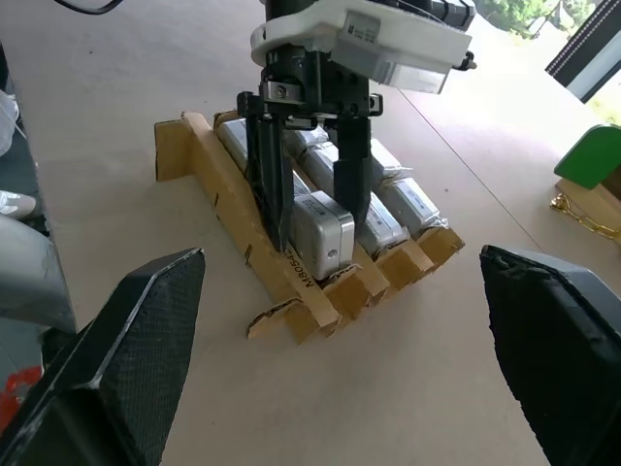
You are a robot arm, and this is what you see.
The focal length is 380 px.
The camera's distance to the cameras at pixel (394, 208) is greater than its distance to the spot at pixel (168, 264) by twenty-one centimetres.
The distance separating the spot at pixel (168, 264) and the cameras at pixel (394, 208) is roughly twenty-three centimetres.
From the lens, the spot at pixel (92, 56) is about thirty-five centimetres away.
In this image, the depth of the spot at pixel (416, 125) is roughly forty-six centimetres.
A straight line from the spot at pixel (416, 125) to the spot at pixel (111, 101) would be thirty-three centimetres long.
